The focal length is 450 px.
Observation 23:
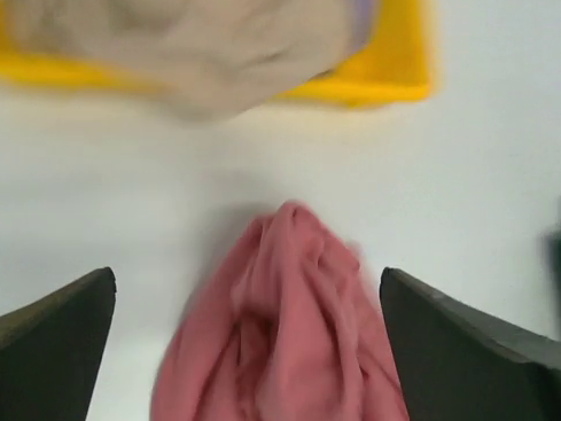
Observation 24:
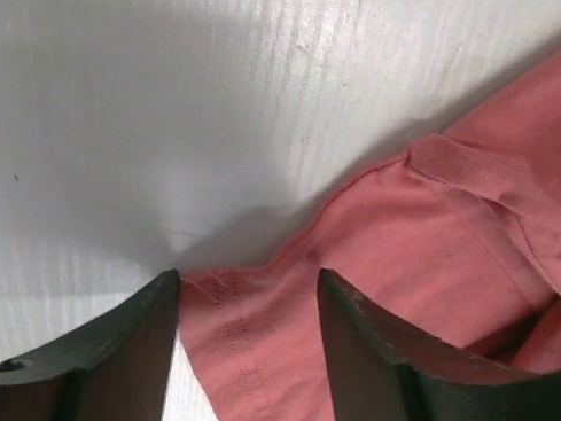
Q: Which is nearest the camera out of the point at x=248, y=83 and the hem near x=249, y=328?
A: point at x=248, y=83
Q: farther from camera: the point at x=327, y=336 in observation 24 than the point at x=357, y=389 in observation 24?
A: Yep.
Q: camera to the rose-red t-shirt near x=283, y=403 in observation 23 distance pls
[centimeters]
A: 27.5
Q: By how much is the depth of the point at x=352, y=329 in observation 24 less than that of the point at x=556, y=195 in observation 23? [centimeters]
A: 40.6
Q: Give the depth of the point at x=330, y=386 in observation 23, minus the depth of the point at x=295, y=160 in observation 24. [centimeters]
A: 15.3
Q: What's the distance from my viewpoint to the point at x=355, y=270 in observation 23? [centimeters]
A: 35.0
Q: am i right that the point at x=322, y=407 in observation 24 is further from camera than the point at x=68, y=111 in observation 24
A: Yep.
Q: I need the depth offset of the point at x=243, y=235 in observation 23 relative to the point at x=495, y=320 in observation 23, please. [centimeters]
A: 27.8
